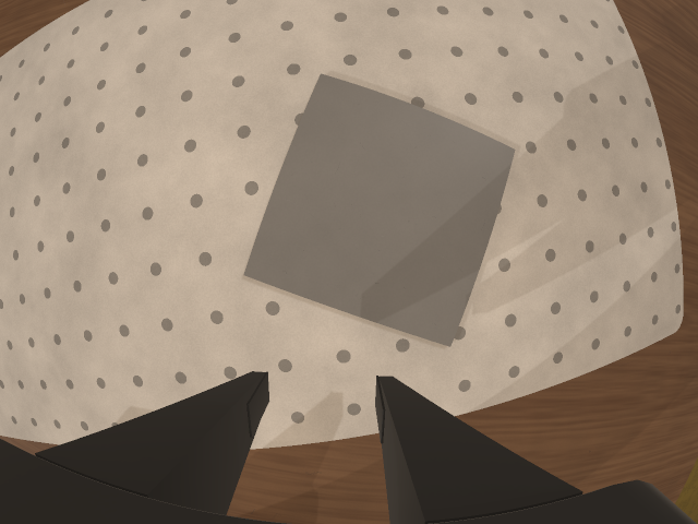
The tile at (382, 211) appears at a camera distance of 159mm.
Seen from the camera, the surface at (553, 395) lies at a depth of 170mm.
The camera is separated from the surface at (495, 358) by 167mm.
The surface at (264, 338) appears at a camera distance of 164mm.
